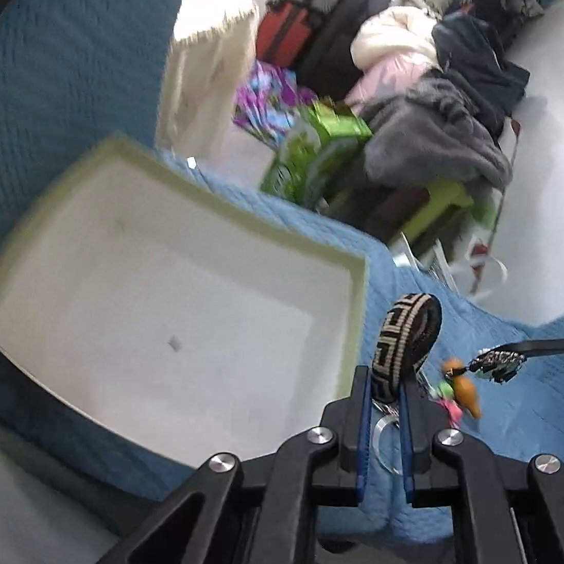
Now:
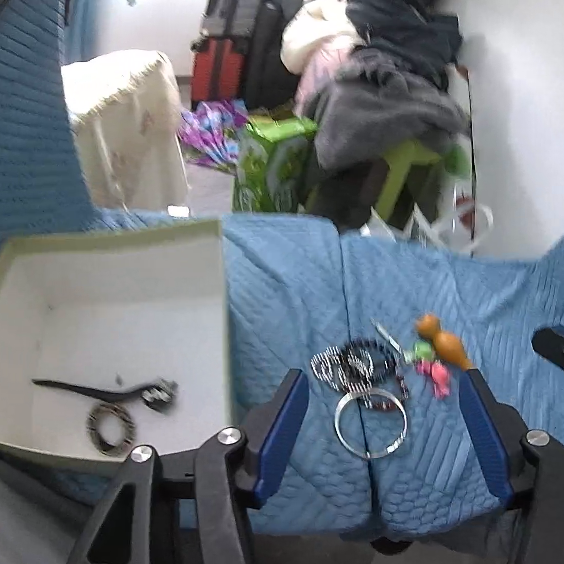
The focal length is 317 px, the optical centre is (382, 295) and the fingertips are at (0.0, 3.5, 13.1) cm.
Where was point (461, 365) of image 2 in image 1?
[472, 410]
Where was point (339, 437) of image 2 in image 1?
[376, 452]
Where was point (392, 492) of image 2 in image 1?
[405, 505]
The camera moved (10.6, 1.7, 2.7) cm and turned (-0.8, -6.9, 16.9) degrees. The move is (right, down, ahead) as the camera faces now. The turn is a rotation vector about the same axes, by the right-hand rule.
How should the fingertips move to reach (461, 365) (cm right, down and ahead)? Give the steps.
Match in image 1: (472, 410)
Lens distortion: too large to triangulate
Depth by eye ≈ 32.9 cm
Right of the camera ≈ 8.5 cm
Down from the camera ≈ 7.5 cm
From the fingertips = (right, down, depth) − fingertips = (8.5, 7.5, 32.9) − (0.0, 3.5, 13.1) = (8.5, 4.0, 19.8) cm
Would the fingertips close on that exact spot? no
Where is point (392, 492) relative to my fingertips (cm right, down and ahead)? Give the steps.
Match in image 1: (405, 505)
Lens distortion: too large to triangulate
Depth by eye ≈ 23.4 cm
Right of the camera ≈ 0.8 cm
Down from the camera ≈ 16.9 cm
From the fingertips = (right, down, depth) − fingertips = (0.8, 16.9, 23.4) − (0.0, 3.5, 13.1) = (0.8, 13.4, 10.3) cm
Would the fingertips close on that exact spot? no
